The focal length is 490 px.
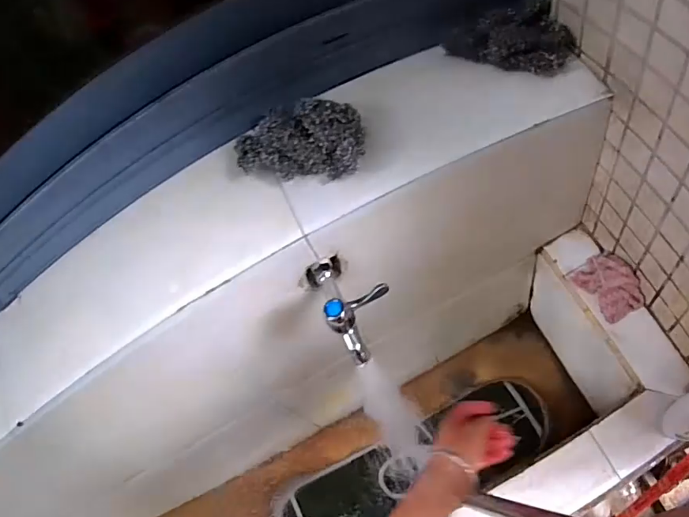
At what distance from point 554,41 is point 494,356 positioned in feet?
2.031

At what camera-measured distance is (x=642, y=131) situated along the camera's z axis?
0.473m

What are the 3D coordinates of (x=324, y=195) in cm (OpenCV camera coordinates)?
(-2.2, -6.5, 50.0)

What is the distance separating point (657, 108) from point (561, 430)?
0.625 metres

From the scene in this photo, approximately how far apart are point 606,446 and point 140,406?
2.059 feet

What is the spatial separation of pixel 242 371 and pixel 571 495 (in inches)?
18.43

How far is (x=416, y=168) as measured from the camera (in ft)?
1.609

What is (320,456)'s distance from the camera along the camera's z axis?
2.887ft

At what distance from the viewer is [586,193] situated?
65.7 cm

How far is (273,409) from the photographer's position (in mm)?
774

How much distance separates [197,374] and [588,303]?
0.563 m

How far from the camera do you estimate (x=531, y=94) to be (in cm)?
49.4

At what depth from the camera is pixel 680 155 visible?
42.4cm

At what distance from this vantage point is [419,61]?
0.530 meters

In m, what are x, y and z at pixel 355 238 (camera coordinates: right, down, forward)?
(0.011, -0.021, 0.523)

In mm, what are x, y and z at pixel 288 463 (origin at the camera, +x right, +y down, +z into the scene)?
(-124, 399, 902)

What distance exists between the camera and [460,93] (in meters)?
0.504
